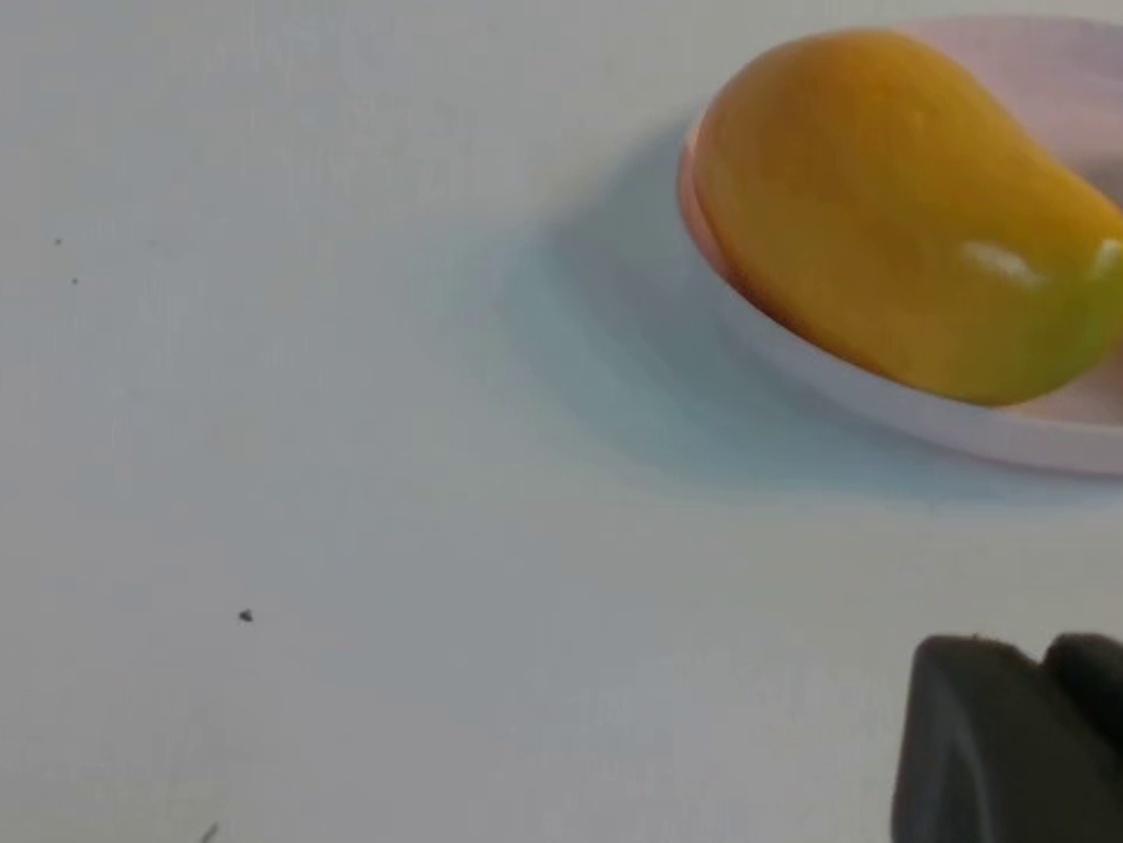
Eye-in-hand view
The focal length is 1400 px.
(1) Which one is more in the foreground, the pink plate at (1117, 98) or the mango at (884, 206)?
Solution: the mango
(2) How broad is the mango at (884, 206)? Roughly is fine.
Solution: 6 cm
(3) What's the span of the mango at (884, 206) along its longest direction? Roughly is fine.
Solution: 10 cm
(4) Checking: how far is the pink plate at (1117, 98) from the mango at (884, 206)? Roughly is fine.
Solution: 16 cm
